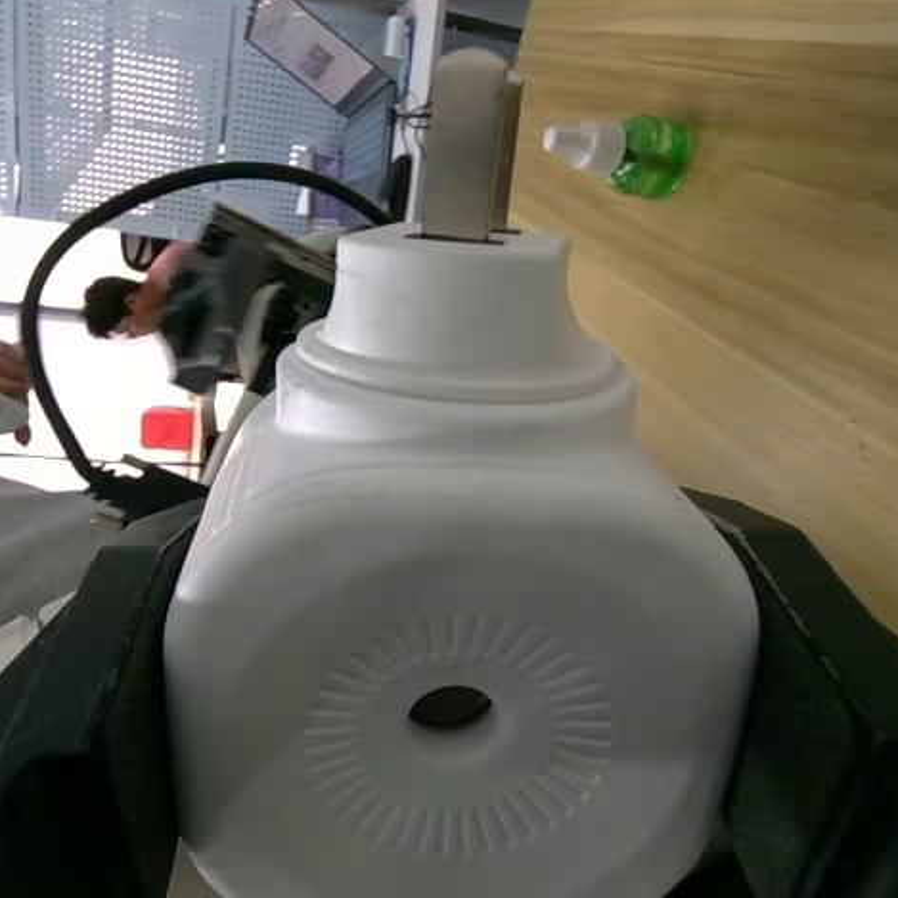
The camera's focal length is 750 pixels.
Input: will need to grip the bottle at (x=644, y=152), how wide is it
A) 6.4 centimeters B) 3.7 centimeters C) 19.3 centimeters D) 11.1 centimeters
Output: B) 3.7 centimeters
Input: Quick question, how long is the bottle at (x=644, y=152)?
A) 7.1 centimeters B) 1.6 centimeters C) 2.6 centimeters D) 4.3 centimeters
Output: A) 7.1 centimeters
Input: Depth estimate for the bottle at (x=644, y=152), please.
A) 59.4 centimeters B) 40.8 centimeters
Output: B) 40.8 centimeters
